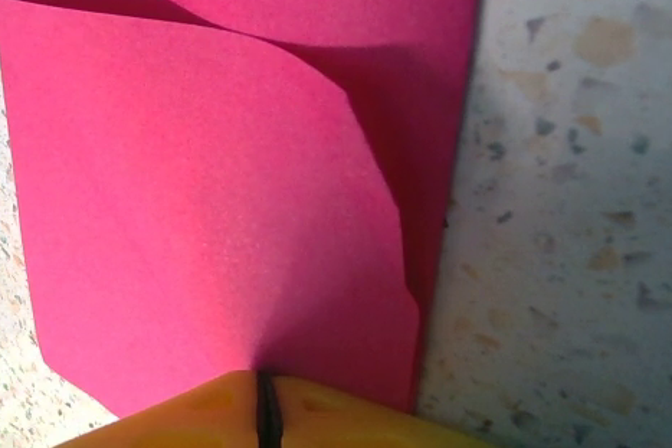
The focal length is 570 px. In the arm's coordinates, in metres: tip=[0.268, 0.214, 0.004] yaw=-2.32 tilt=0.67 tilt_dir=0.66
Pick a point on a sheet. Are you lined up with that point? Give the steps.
Sheet: at (232, 244)
Going straight down, the gripper lands at: (272, 399)
Gap right in the picture ≈ -0.008 m
Gap up in the picture ≈ 0.027 m
Picture right, in the arm's axes = (cos(yaw), sin(yaw)) = (cos(-2.32), sin(-2.32)) = (-0.681, -0.732)
Picture up, in the arm's axes = (-sin(yaw), cos(yaw)) = (0.732, -0.681)
Move = gap right · picture right + gap up · picture up = -0.008 · (-0.681, -0.732) + 0.027 · (0.732, -0.681) = (0.025, -0.013) m
Goal = tip + move = (0.268, 0.214) + (0.025, -0.013) = (0.293, 0.201) m
Length of the move = √(0.025² + (-0.013)²) = 0.028 m
Lined up (within 0.02 m)? 0.028 ≥ 0.02, so no
